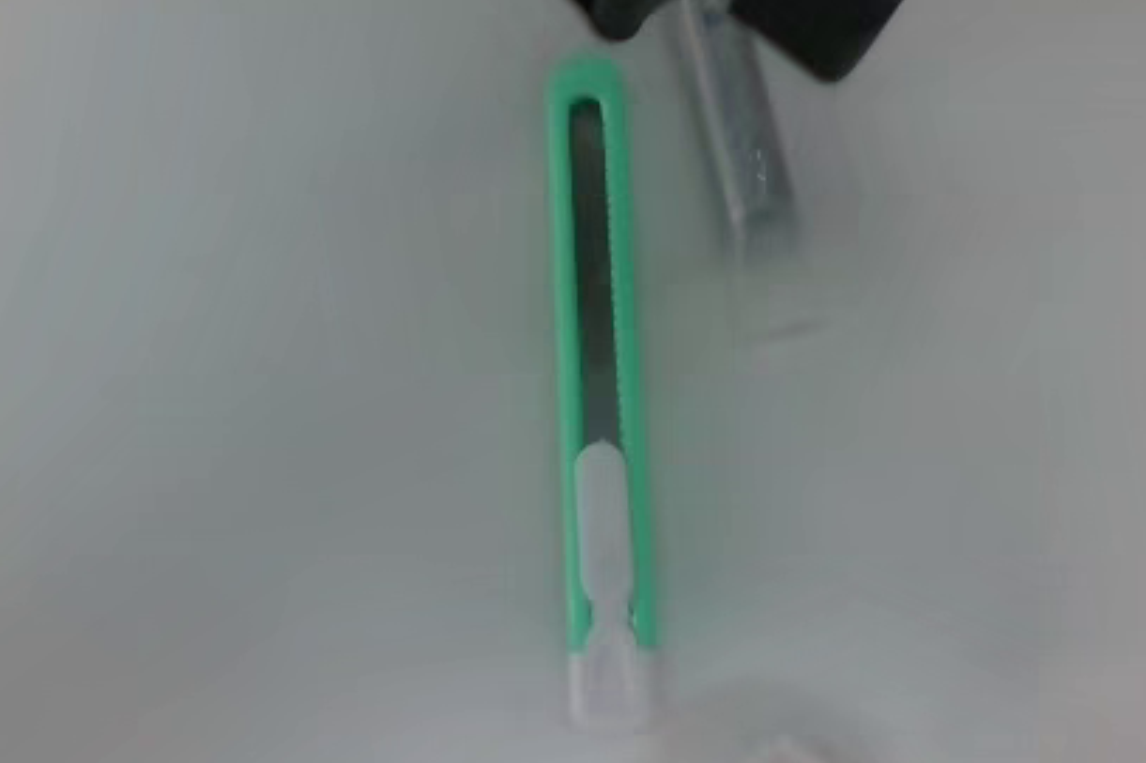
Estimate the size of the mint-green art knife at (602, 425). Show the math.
True size ≈ 12.8 cm
Endpoints: (583, 60), (618, 726)
Apparent size = √((618 − 583)² + (726 − 60)²) = 667 px
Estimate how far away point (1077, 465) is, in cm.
29.9
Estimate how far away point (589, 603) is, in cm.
29.2
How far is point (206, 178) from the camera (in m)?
0.34
